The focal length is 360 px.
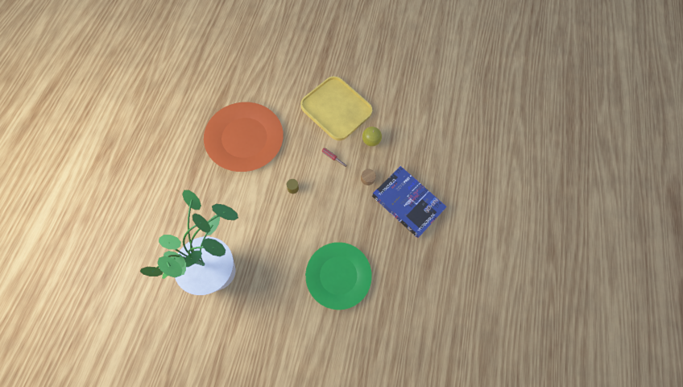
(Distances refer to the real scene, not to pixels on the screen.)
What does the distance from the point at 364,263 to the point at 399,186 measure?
0.256m

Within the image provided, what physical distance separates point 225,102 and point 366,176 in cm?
52.7

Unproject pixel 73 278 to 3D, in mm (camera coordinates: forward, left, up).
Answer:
(989, 729, -231)

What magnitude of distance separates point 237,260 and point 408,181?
0.556m

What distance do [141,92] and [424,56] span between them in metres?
0.974

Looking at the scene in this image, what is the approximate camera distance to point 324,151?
114.0 centimetres

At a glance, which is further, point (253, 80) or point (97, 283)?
point (253, 80)

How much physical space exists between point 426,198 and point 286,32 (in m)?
0.776

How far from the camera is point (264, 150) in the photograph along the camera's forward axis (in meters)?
1.140

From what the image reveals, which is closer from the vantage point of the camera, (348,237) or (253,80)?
(348,237)

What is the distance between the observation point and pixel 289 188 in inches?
42.19

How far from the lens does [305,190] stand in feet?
3.647

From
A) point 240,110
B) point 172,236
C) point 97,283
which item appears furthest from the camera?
point 240,110

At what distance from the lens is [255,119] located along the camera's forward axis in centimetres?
117.7

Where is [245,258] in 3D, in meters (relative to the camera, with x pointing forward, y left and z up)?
(1.034, 0.274, -0.185)

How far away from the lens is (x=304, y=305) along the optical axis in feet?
3.285

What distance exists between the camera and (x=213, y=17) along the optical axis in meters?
1.309

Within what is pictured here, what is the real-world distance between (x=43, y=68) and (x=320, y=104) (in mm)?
919

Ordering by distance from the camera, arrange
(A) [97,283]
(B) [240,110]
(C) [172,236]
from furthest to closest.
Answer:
(B) [240,110]
(A) [97,283]
(C) [172,236]

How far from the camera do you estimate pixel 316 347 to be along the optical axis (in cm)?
96.8

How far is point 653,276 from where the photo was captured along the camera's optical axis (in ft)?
3.568

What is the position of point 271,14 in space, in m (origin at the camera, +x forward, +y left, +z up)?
(1.329, 0.258, 0.656)

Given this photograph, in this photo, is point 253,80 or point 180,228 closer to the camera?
point 180,228
